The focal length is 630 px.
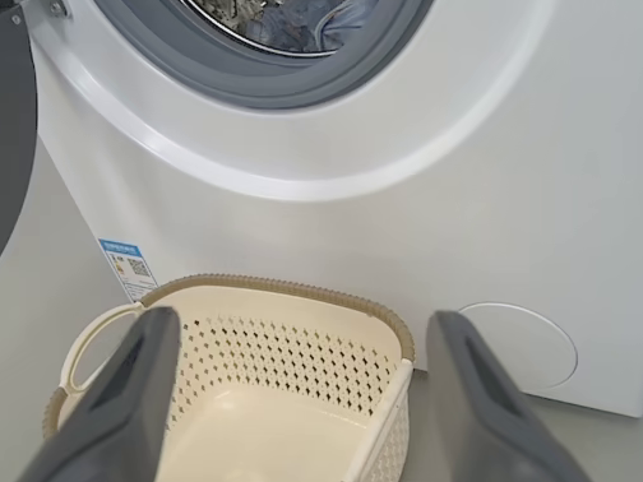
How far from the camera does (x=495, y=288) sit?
483 mm

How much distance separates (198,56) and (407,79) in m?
0.180

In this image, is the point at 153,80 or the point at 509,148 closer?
the point at 509,148

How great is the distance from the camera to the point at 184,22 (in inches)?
20.57

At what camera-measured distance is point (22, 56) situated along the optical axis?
496 millimetres

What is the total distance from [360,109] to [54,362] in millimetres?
499

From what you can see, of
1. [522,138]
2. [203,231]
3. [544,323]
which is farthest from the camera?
[203,231]

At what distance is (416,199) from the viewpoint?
46.1 centimetres

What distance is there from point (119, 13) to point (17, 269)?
54.2cm

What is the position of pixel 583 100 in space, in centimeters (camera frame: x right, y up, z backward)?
(14.8, 8.0, -36.3)

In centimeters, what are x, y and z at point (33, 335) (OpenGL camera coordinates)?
(-36.1, -12.0, -77.6)

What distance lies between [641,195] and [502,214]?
86 mm

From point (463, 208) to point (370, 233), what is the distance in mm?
83

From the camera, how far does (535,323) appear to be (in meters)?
0.487

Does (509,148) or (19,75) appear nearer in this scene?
(509,148)

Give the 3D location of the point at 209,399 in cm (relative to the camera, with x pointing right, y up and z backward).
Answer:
(-11.1, -15.8, -63.0)

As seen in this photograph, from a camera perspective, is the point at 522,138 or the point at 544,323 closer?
the point at 522,138

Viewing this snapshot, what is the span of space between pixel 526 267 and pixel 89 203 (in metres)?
0.436

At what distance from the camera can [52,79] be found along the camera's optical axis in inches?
21.74

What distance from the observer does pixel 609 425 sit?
52.4 cm

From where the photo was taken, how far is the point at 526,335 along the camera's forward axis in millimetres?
500

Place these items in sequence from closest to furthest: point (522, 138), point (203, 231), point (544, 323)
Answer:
point (522, 138) → point (544, 323) → point (203, 231)

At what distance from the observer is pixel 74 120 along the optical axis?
0.573m
